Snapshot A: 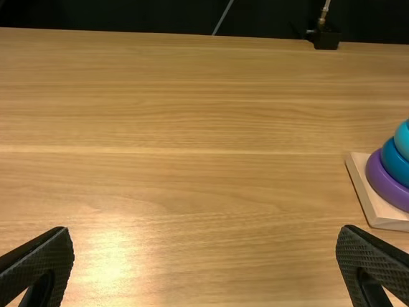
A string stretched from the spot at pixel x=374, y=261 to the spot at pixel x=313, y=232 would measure 0.193 m.
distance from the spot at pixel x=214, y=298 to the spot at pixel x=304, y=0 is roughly 0.615 m
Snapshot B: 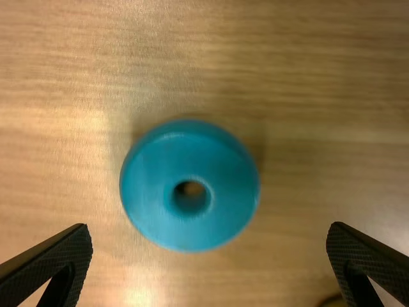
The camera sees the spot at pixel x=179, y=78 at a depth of 0.108 m.
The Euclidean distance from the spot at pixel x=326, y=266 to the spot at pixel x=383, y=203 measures 0.048 m.
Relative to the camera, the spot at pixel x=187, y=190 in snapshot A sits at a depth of 0.273 m.
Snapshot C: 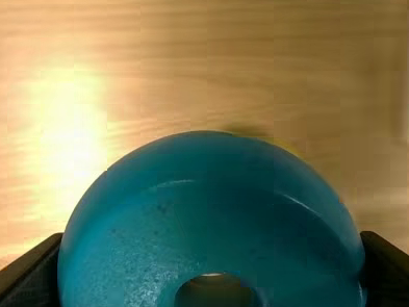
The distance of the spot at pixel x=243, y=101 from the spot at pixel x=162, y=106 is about 0.051 m.
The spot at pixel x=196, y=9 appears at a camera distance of 0.236 m.
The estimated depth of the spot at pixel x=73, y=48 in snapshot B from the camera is 0.103 m.
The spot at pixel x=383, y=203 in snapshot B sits 0.131 m from the camera.
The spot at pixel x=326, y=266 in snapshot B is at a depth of 0.145 m.
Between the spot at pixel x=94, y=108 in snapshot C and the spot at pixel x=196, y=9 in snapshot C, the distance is 0.086 m.
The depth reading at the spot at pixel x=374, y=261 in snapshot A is 0.068 m.
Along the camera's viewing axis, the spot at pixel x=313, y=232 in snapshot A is 0.247 m out.
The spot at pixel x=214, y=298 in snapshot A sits 0.203 m from the camera.
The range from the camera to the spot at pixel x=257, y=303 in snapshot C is 0.080 m.
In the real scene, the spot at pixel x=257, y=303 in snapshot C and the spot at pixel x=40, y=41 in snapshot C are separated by 0.208 m, point to point.
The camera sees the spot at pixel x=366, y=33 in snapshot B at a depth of 0.104 m.
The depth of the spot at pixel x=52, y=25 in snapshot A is 0.588 m.
